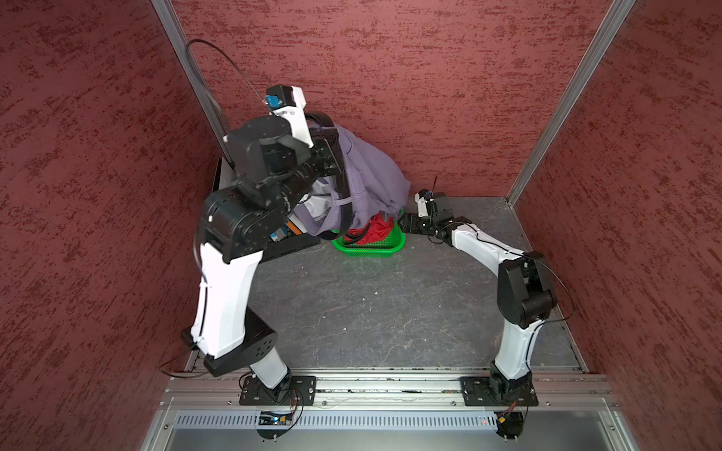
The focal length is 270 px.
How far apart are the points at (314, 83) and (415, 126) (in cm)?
37.4
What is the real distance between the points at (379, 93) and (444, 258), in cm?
63.3
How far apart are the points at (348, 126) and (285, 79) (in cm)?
24.7
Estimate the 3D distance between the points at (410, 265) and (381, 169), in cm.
44.5
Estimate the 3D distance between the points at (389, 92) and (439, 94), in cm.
16.9
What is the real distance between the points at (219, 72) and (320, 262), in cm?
70.2
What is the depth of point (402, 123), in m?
0.977
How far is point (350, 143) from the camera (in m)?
0.550
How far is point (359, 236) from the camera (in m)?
1.019
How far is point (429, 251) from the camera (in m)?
1.058
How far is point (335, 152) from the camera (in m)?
0.420
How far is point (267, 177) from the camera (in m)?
0.334
